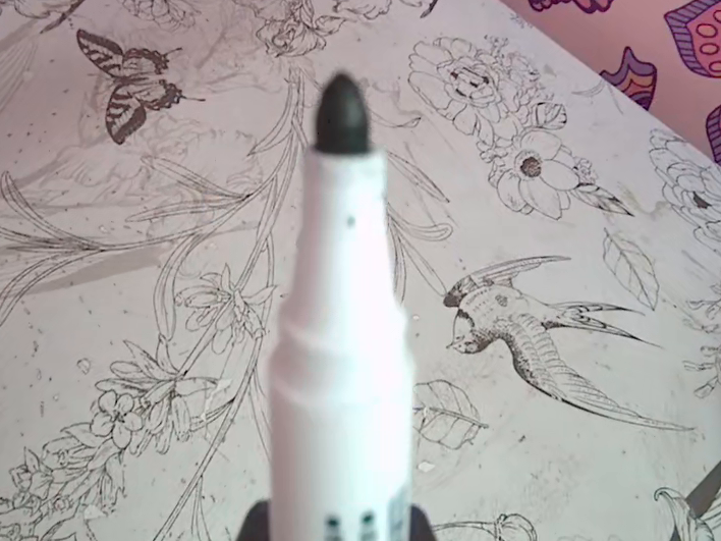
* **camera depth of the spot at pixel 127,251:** 34.4 cm
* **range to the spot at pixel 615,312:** 45.0 cm
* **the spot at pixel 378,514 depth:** 6.6 cm
